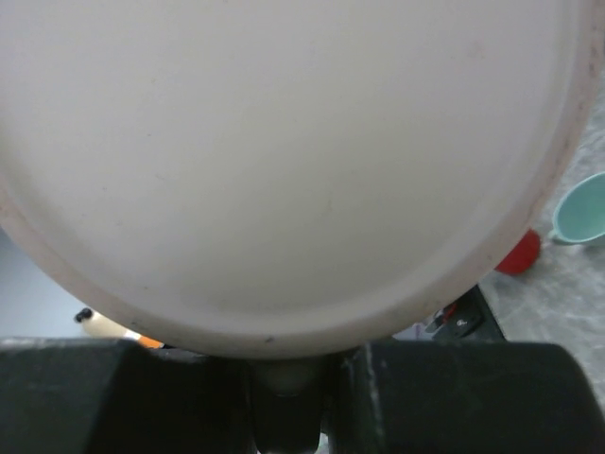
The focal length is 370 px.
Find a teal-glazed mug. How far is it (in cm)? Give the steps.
Pixel: (579, 218)
Edge pixels: (577, 184), (577, 243)
Size in the image = 243 − 184 = 59 px
Actual size ≈ 7.4 cm
Depth = focal length × actual size / size in the image = 370 × 7.4 / 59 = 46.4 cm
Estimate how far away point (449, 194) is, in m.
0.07
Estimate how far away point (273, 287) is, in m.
0.07
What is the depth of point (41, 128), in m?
0.07
